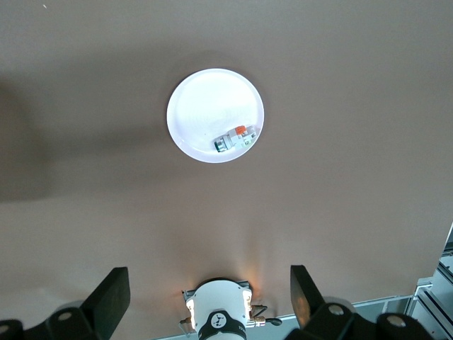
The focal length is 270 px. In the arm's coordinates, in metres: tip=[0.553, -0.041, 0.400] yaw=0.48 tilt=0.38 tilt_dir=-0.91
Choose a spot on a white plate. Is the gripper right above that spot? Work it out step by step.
White plate: at (214, 100)
Spot straight below the gripper: (204, 102)
Offset right in the picture ≈ 0.021 m
Offset up in the picture ≈ 0.003 m
Picture right, in the arm's axes = (cos(yaw), sin(yaw)) = (cos(0.48), sin(0.48)) = (0.887, 0.462)
Picture up, in the arm's axes = (-sin(yaw), cos(yaw)) = (-0.462, 0.887)
Move = offset right × picture right + offset up × picture up = 0.021 × (0.887, 0.462) + 0.003 × (-0.462, 0.887) = (0.017, 0.012) m
Target = tip + move = (0.553, -0.041) + (0.017, 0.012) = (0.570, -0.029) m
Distance to move = √(0.017² + 0.012²) = 0.021 m
Lined up (within 0.02 m)? 0.021 ≥ 0.02, so no
